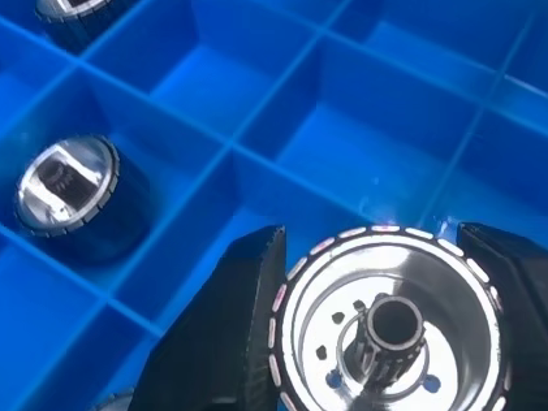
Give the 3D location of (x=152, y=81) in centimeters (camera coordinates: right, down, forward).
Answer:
(-4.5, -4.7, 19.6)

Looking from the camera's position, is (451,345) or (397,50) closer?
(451,345)

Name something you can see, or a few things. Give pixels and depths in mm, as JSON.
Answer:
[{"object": "roller", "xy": [388, 344], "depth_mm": 80}]

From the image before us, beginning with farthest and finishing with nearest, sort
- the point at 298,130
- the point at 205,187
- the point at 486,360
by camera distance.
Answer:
the point at 298,130, the point at 205,187, the point at 486,360

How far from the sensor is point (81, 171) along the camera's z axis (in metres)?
0.158

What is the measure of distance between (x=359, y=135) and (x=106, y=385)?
11.2 centimetres

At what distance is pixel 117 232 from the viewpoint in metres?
0.160

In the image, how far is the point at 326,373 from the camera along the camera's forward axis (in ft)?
0.275

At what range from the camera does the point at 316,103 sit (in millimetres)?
187

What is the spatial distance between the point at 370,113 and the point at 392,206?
3.5cm

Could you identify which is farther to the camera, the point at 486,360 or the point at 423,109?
the point at 423,109

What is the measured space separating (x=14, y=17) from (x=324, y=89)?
0.119 metres

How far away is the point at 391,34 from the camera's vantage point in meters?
0.200

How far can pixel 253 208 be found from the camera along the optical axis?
16.7 cm

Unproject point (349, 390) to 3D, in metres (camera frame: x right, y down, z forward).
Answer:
(0.012, 0.030, 0.082)

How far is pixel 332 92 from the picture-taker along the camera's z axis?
0.183 metres

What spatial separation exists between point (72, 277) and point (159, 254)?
2.2cm

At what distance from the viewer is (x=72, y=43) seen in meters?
0.193
